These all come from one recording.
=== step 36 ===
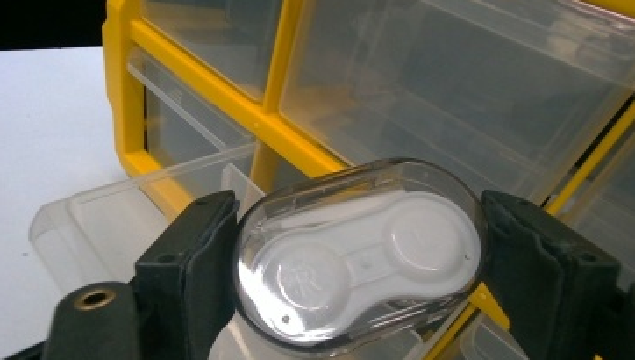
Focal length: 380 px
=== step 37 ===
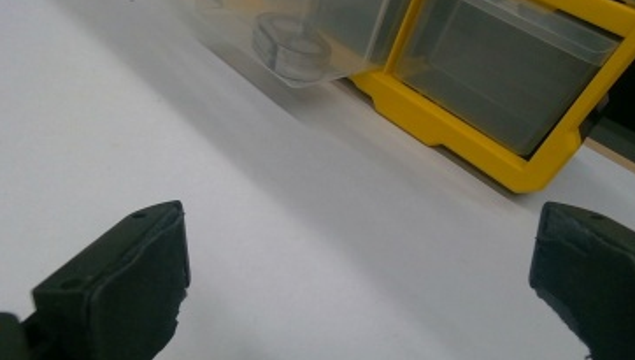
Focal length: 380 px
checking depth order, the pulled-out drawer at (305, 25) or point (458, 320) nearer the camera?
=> Point (458, 320) is nearer the lens.
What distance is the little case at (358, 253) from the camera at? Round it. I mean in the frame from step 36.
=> It's about 3 inches away.
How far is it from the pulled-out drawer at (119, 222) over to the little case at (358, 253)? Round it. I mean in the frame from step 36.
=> roughly 9 inches
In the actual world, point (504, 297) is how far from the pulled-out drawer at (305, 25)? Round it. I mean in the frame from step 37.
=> Looks like 7 inches.
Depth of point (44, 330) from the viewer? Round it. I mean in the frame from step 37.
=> 2 inches or so.
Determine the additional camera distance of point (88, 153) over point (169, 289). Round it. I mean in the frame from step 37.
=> 4 inches more distance.
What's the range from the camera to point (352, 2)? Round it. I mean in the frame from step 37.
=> Around 9 inches.
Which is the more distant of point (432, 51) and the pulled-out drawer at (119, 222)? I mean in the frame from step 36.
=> That's the pulled-out drawer at (119, 222).
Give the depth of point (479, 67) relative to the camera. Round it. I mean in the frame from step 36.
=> It's roughly 5 inches from the lens.
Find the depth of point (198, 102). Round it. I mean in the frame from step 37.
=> Point (198, 102) sits about 9 inches away.
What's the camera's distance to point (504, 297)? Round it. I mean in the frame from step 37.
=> 7 inches.
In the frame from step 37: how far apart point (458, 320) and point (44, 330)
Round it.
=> Best guess: 6 inches.
